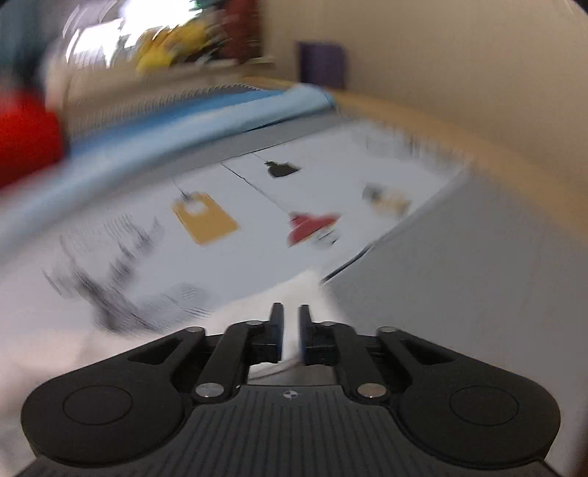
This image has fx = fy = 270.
Q: Let me know the depth of the spot at 440,232.
A: 334 mm
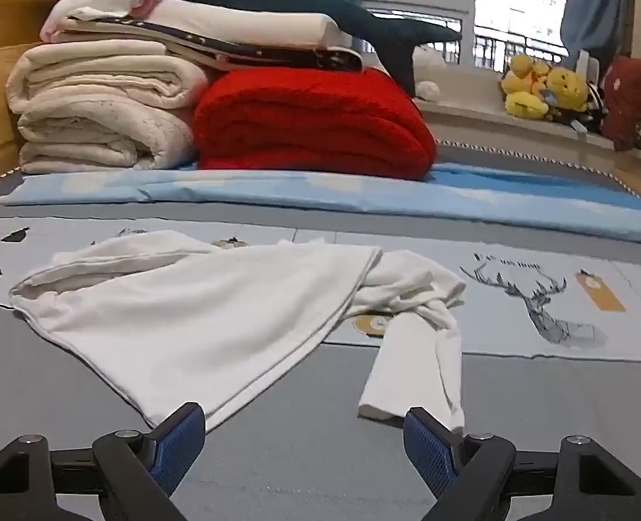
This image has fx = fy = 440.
Q: Let me know the depth of the spot at 63,394.
A: 376 mm
